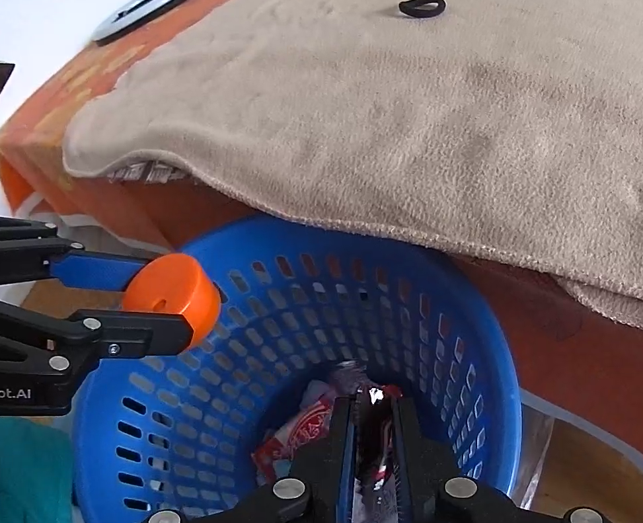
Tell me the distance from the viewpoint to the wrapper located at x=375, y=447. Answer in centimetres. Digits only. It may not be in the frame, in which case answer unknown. 11.0
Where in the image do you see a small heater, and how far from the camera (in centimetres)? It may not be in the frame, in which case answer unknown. unknown
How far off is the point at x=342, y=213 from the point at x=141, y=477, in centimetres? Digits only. 21.3
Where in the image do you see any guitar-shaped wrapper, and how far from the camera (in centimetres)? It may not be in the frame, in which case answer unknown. unknown
